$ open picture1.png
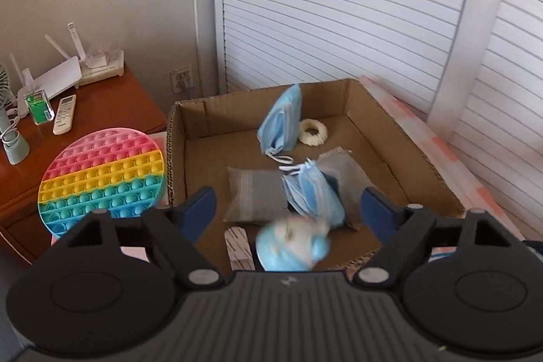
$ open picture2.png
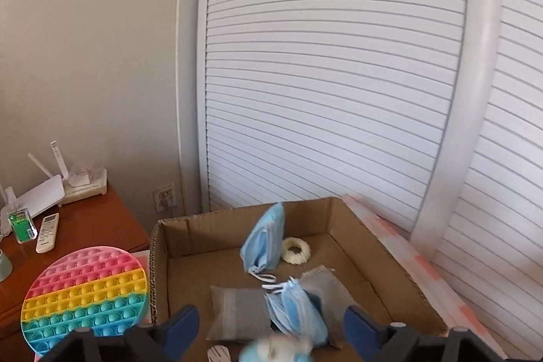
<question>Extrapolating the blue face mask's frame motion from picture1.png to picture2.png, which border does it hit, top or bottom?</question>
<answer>bottom</answer>
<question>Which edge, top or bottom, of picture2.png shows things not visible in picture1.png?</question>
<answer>top</answer>
